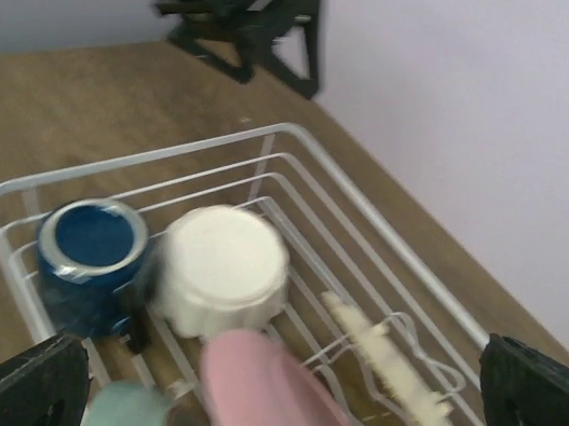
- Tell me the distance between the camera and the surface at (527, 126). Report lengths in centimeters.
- about 51 cm
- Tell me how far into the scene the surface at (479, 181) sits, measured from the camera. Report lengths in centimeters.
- about 58 cm
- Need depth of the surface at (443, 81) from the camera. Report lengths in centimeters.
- about 57 cm
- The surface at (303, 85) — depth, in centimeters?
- about 30 cm
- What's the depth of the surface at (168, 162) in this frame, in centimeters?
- about 53 cm
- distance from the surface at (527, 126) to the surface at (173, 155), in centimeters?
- about 44 cm
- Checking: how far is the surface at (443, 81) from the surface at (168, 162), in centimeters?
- about 38 cm
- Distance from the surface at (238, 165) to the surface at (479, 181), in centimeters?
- about 33 cm
